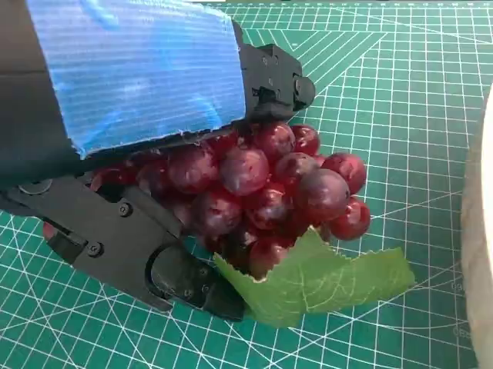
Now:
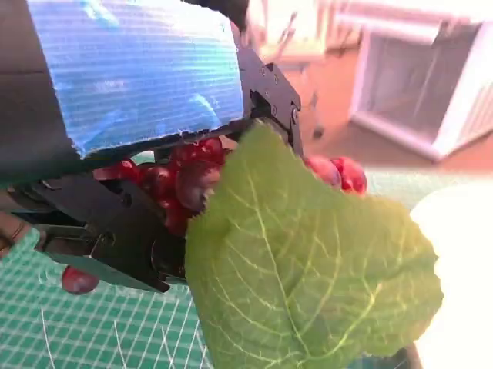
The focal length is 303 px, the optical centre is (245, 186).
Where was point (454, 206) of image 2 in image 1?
out of view
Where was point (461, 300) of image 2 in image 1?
out of view
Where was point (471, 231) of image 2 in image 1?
out of view
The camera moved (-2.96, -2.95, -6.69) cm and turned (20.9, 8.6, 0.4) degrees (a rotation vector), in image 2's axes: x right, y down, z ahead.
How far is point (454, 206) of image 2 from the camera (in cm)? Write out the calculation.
In image 1: out of view, so can't triangulate
Estimated depth: about 24.9 cm
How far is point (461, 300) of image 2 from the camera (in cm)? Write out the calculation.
In image 1: out of view, so can't triangulate
Estimated depth: about 21.4 cm
